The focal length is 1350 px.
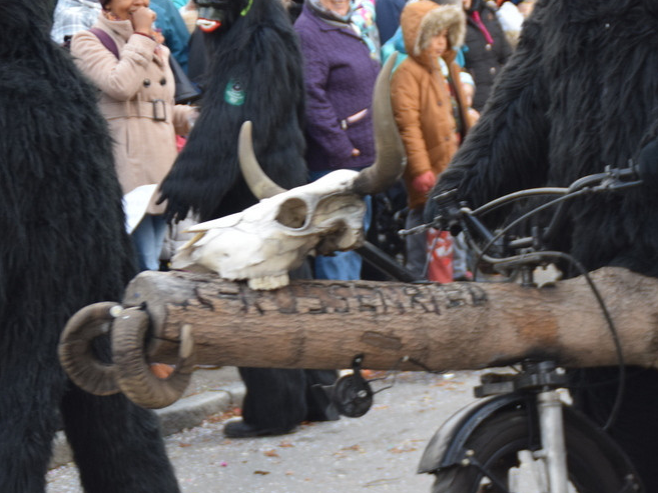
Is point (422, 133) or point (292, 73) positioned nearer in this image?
point (292, 73)

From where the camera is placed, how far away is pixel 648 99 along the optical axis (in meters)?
3.75

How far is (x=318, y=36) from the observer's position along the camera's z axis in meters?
8.26

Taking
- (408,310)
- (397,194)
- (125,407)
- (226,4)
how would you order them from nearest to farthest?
(408,310), (125,407), (226,4), (397,194)

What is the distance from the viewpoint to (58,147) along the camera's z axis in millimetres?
4970

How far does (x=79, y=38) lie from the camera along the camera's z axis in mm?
7016

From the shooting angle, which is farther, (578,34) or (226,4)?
(226,4)

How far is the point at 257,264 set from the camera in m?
3.26

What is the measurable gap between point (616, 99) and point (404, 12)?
476 centimetres

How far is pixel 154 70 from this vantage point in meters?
7.21

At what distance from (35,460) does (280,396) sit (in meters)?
2.20

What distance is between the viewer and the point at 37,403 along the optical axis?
4878 mm

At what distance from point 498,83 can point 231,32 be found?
2.77 m

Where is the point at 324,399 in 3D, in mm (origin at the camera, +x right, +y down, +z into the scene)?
(-21, 811, 7163)

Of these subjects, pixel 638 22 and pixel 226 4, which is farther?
pixel 226 4

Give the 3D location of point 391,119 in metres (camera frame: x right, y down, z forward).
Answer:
(0.15, -0.30, 3.19)

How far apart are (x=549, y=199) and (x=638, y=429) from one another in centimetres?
74

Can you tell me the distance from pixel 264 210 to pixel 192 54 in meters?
5.74

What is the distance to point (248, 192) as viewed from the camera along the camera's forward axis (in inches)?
272

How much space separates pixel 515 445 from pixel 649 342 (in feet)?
1.54

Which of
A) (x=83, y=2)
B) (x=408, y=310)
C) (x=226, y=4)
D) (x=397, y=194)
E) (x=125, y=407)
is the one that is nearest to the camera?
(x=408, y=310)

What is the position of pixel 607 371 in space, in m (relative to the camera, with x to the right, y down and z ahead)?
(0.82, 0.37, 4.02)

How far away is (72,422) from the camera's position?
5.15 meters
